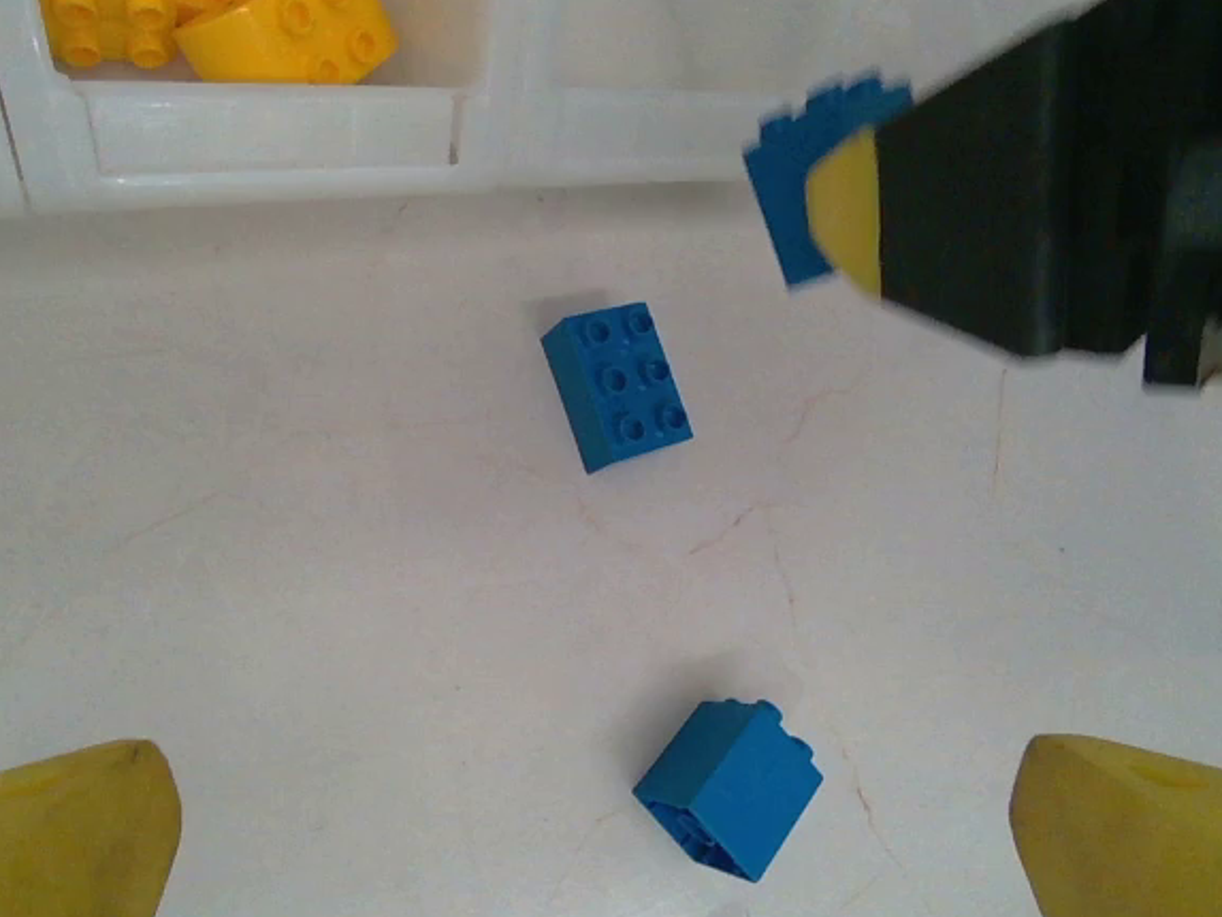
If the small yellow square plastic brick at (x=318, y=28) drifted to the left in the image, would it gain clearance from the blue lego at (x=613, y=376)?
Answer:
Yes
Suppose a toss meant for the small yellow square plastic brick at (x=318, y=28) hit the blue lego at (x=613, y=376) instead. Did it go wide to the left or right of the target, as seen by the camera?
Answer:
Right
